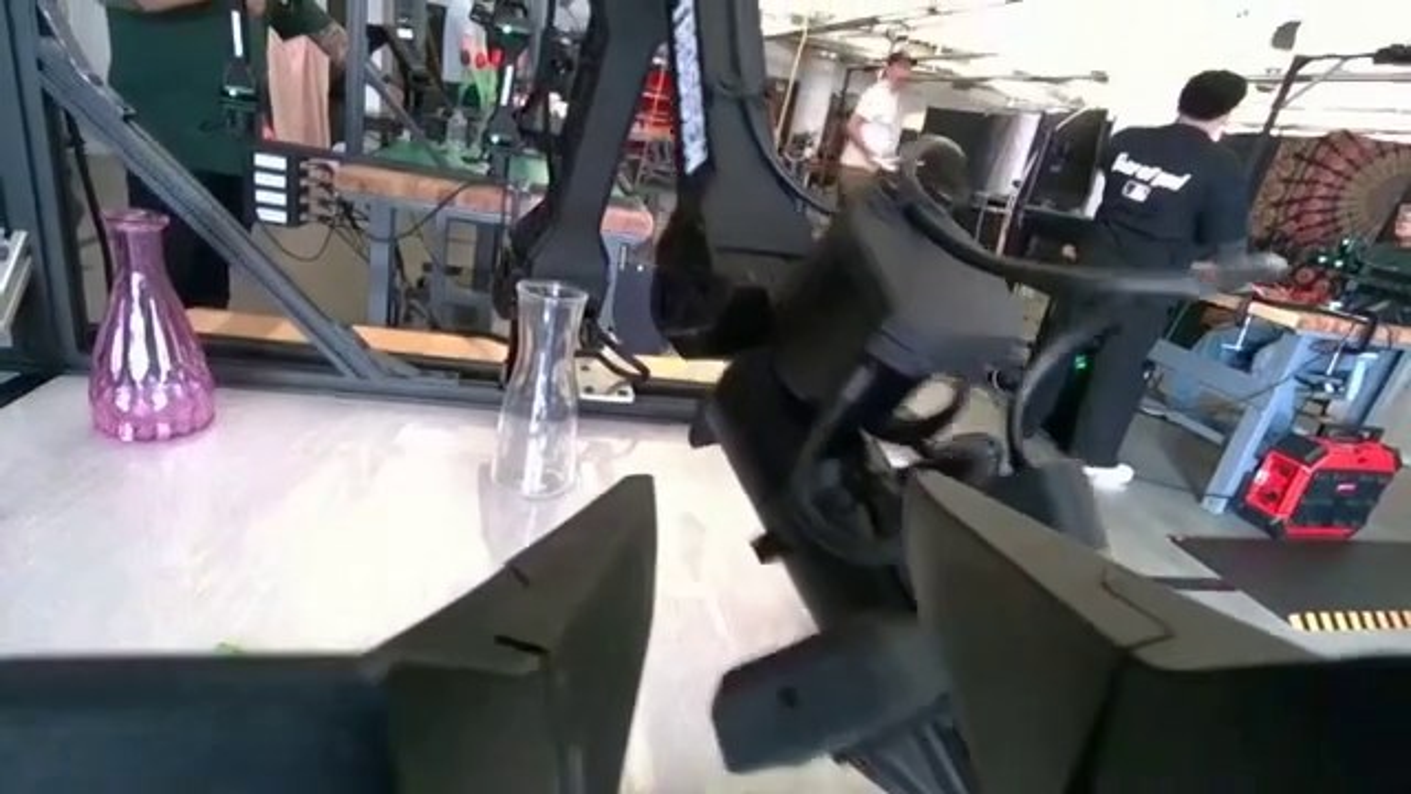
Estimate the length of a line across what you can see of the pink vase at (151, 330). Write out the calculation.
Real size ≈ 14.9 cm
Edges: (151, 212), (151, 440)
Size in pixels = 440 - 212 = 228 px
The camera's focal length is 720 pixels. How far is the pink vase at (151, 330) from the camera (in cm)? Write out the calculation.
Depth = focal length · real size / size in pixels = 720 · 14.9 / 228 = 47.1 cm
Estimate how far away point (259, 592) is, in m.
0.370
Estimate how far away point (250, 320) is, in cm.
65.2
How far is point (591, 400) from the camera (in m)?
0.628
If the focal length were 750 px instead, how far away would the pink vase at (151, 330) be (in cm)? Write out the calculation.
Depth = focal length · real size / size in pixels = 750 · 14.9 / 228 = 49.0 cm
